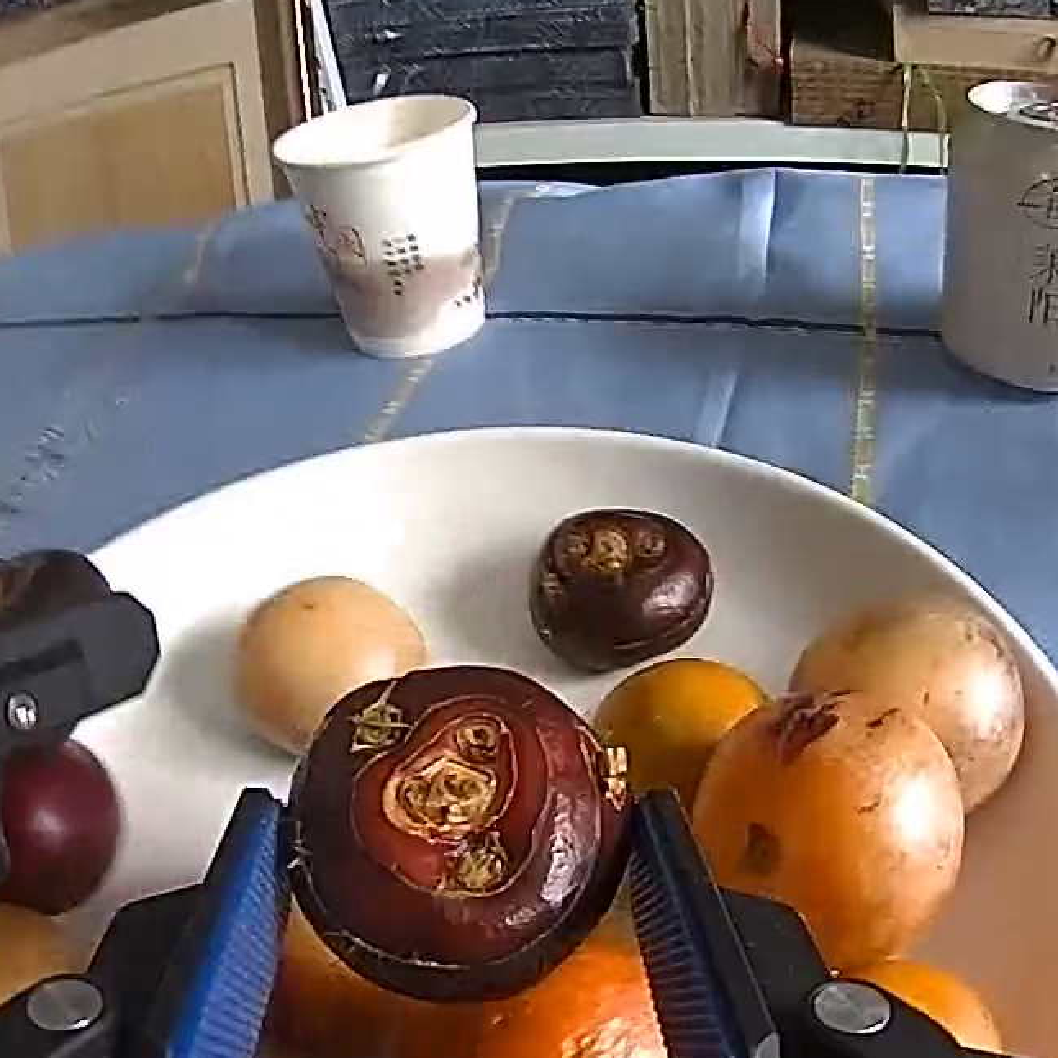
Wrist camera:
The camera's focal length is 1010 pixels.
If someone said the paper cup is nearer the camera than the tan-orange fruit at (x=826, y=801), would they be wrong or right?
Wrong.
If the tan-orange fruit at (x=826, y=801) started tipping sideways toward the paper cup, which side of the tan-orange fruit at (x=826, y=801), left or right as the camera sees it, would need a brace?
Left.
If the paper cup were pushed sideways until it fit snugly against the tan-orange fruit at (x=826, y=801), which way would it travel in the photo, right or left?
Right.
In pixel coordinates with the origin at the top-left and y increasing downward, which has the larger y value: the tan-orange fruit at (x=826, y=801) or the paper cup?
The tan-orange fruit.
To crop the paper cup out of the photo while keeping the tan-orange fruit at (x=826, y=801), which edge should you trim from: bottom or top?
Top.
